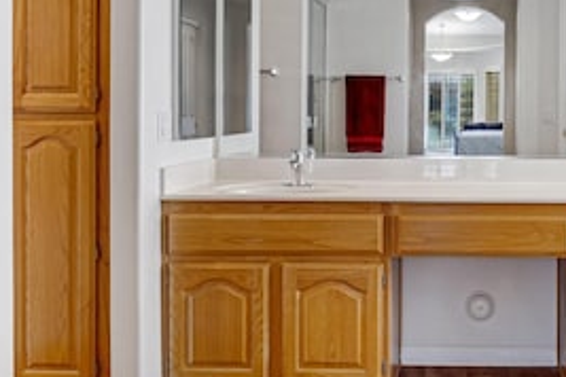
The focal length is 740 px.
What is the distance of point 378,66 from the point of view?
3.33 meters

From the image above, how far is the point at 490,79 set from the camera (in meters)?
3.20

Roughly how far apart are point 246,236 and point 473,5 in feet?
4.70

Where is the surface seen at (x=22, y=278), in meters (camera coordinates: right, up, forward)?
(-0.94, -0.32, 3.01)

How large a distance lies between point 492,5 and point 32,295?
7.26 ft

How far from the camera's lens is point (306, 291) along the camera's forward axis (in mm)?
2908

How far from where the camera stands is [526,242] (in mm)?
2752

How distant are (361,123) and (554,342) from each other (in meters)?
1.34

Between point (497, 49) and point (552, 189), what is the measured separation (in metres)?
0.68

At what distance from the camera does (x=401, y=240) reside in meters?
2.85

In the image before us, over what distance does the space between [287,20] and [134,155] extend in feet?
3.44

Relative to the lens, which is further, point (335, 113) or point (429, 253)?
point (335, 113)

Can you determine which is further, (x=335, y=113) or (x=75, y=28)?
(x=335, y=113)

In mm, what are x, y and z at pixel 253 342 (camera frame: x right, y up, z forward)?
(-97, -577, 2954)

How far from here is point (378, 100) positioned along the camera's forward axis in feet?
11.0

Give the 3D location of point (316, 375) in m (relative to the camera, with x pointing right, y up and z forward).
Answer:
(0.14, -0.71, 2.92)

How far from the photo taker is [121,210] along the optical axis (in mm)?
2824

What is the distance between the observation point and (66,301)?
299 centimetres

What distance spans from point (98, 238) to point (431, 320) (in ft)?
4.94

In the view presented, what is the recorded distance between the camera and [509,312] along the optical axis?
334cm
